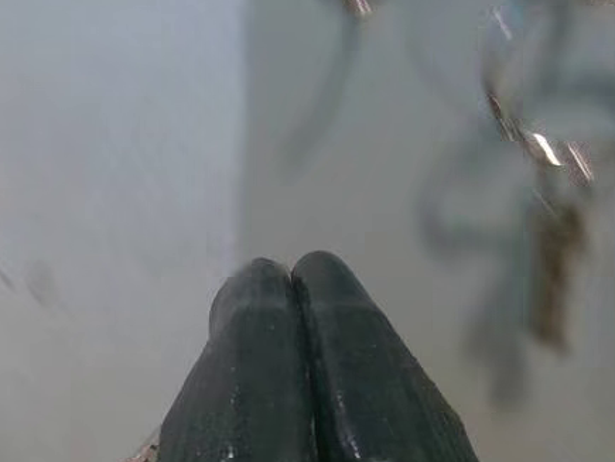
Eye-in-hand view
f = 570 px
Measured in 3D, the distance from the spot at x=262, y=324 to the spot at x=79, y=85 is 24.6 centimetres.
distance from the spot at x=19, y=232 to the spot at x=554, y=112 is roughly 30.7 centimetres
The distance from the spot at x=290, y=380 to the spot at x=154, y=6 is 21.5 centimetres.
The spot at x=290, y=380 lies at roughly 6.5 centimetres from the camera.
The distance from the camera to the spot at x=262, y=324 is 7.2 centimetres.
